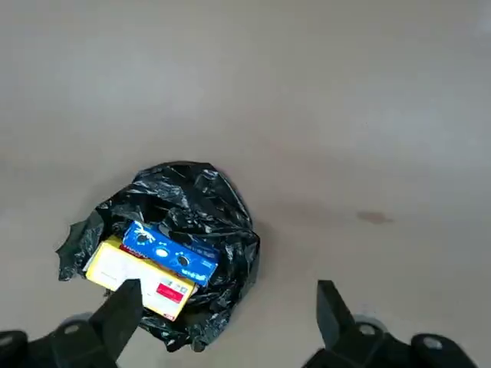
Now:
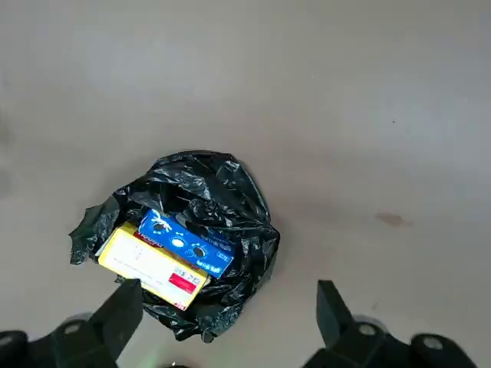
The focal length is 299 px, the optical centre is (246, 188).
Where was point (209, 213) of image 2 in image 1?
[189, 221]
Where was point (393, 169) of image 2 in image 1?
[368, 168]
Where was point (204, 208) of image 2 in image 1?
[183, 216]
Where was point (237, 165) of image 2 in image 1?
[215, 174]
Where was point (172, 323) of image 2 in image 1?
[162, 334]
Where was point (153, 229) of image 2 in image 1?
[136, 241]
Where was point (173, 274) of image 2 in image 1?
[160, 285]
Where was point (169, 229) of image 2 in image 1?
[153, 240]
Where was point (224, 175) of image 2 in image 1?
[202, 184]
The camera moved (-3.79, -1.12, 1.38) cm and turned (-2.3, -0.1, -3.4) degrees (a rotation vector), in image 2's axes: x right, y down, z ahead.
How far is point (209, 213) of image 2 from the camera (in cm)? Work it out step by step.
In image 1: (189, 221)
Lens distortion: small
With the camera's turn undone = (189, 221) rotated by (2.3, 0.1, 3.4) degrees = (188, 205)
Shift in x = 188 - 209 = -21 px
Pixels from centre = 188 - 246 = -58 px
Depth = (focal length * move right - pixels from centre * move ahead) / shift = (299 * (-3.79) - (-58) * 1.38) / (-21) = (-1133.21 - (-80.04)) / (-21) = -1053.17 / (-21) = 50.2 cm
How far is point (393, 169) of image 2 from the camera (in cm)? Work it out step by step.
In image 1: (368, 168)
Lens distortion: small
With the camera's turn undone = (368, 168) rotated by (2.3, 0.1, 3.4) degrees = (370, 163)
Shift in x = 370 - 393 = -23 px
Pixels from centre = 370 - 246 = 124 px
Depth = (focal length * move right - pixels from centre * move ahead) / shift = (299 * (-3.79) - 124 * 1.38) / (-23) = (-1133.21 - 171.12) / (-23) = -1304.33 / (-23) = 56.7 cm
